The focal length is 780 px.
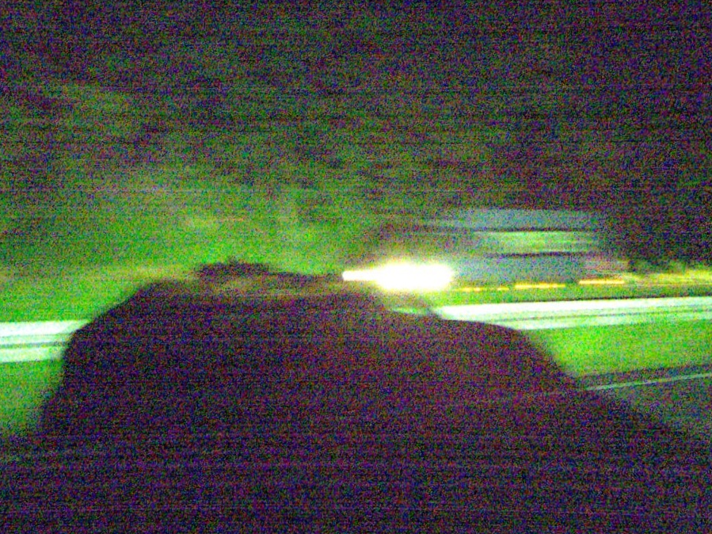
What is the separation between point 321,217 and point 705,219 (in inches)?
1030

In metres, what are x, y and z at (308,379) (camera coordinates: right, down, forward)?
(-0.48, 1.05, 7.64)

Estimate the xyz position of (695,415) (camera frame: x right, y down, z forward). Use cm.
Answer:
(290, 122, 703)

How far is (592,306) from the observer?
975 cm

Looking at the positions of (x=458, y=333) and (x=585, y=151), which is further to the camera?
(x=585, y=151)

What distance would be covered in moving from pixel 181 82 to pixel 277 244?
6988 mm

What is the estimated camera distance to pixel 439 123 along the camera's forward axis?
27258mm

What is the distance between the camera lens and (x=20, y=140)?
77.6ft

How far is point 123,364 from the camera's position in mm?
6446

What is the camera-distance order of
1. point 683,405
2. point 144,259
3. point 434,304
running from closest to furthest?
1. point 683,405
2. point 434,304
3. point 144,259

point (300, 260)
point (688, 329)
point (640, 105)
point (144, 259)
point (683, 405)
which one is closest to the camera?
point (683, 405)

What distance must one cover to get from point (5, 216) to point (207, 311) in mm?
18545

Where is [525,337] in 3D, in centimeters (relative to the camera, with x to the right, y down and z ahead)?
(203, 82, 970)

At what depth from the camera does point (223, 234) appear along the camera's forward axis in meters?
30.2

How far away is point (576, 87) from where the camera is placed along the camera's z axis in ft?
105

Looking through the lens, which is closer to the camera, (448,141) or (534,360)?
(534,360)

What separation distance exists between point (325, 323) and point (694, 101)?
3372 centimetres

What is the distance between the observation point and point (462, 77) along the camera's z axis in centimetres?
2815

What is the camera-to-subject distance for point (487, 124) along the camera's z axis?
1159 inches

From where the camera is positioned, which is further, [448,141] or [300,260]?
[300,260]

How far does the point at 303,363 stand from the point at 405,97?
20570 millimetres

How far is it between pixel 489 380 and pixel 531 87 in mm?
22321

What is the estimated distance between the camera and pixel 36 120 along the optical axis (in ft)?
75.5
